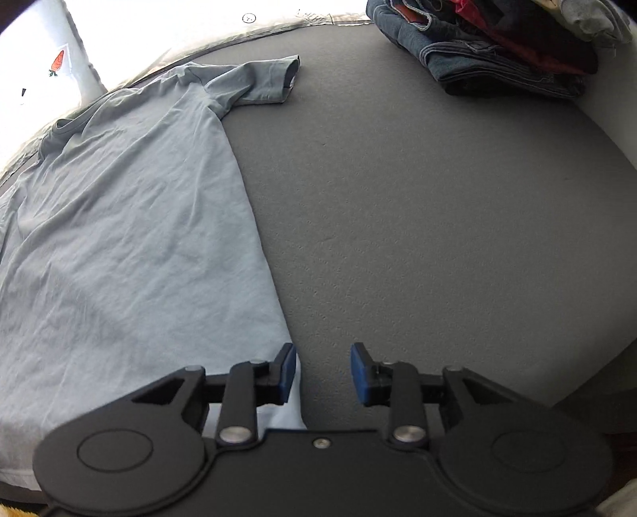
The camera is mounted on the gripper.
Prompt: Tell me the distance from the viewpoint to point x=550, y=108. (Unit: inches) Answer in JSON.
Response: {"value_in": 12.1}

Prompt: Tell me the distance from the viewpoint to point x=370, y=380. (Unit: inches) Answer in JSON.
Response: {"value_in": 3.6}

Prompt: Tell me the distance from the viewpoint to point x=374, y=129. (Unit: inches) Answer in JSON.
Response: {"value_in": 10.7}

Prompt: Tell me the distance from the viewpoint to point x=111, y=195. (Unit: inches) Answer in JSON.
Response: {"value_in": 10.2}

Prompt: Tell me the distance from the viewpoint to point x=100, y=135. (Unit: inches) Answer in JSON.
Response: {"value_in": 13.5}

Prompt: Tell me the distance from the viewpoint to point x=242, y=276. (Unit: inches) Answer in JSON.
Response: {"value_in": 7.7}

